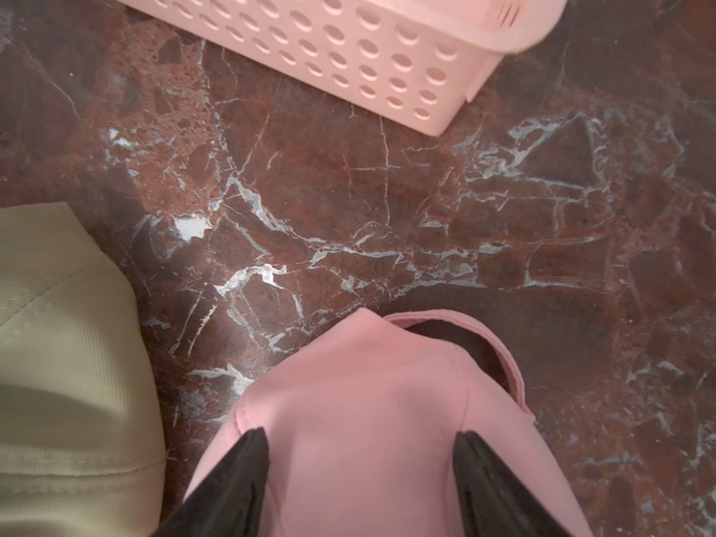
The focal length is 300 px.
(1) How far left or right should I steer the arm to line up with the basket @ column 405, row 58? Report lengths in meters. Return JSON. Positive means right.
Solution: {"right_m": 0.017}
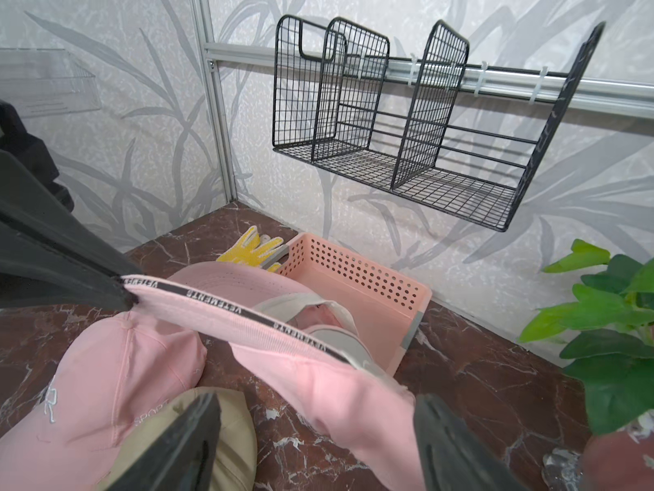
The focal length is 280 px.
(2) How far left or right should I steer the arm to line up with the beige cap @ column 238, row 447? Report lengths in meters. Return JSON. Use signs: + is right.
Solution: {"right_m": -0.093}
